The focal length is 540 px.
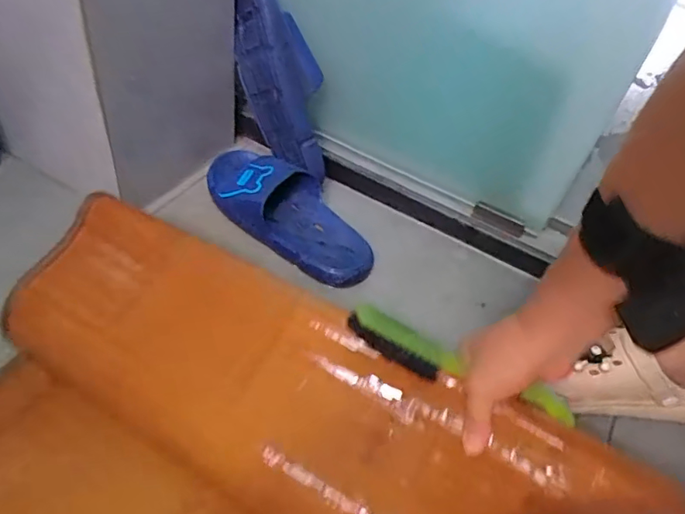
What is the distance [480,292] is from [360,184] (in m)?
0.233

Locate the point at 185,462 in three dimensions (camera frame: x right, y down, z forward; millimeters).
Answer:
(-132, 172, 448)

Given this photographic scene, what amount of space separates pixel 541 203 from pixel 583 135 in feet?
0.345

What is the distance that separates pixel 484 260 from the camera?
2.362 feet

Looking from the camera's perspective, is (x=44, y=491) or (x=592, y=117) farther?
(x=592, y=117)

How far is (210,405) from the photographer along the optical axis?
45.4cm

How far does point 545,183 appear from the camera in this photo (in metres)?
0.649

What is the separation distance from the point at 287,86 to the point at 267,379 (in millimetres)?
406

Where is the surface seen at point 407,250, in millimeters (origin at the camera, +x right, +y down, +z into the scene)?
(87, -9, 730)

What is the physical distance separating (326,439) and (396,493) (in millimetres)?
68

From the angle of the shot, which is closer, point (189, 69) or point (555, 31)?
point (555, 31)

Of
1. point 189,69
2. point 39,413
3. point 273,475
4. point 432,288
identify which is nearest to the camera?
point 273,475

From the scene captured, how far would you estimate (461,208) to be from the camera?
74.0 centimetres

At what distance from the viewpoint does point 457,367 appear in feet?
1.419

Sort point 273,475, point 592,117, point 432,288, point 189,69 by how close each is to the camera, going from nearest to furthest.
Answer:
point 273,475 → point 592,117 → point 432,288 → point 189,69

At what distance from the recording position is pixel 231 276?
0.494 metres

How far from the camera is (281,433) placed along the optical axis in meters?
0.443

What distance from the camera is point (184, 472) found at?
447 mm

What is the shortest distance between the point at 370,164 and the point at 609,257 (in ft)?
1.526

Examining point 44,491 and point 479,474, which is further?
point 44,491

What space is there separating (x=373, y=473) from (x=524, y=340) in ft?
0.523

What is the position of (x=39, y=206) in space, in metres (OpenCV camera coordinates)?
(-0.424, -0.071, 0.748)

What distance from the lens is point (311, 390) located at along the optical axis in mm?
452
